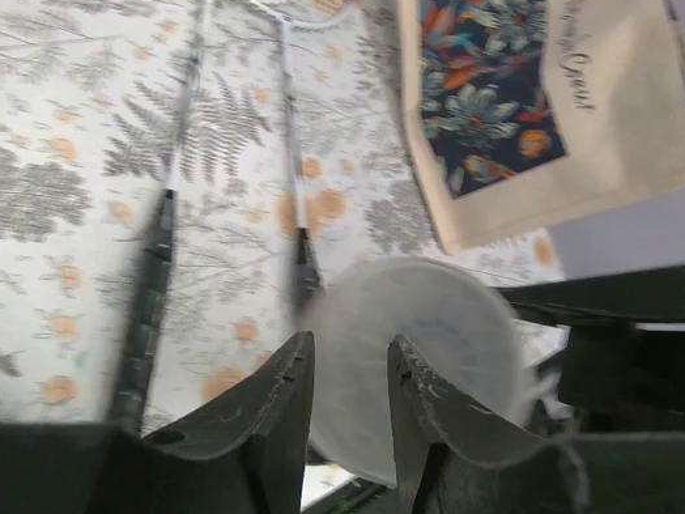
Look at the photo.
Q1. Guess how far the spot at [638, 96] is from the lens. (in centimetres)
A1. Around 42.1 cm.

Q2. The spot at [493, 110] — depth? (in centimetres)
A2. Estimated at 50.1 cm.

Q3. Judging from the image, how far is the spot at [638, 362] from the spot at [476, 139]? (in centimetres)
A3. Around 34.7 cm.

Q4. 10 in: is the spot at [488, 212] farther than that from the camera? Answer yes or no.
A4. yes

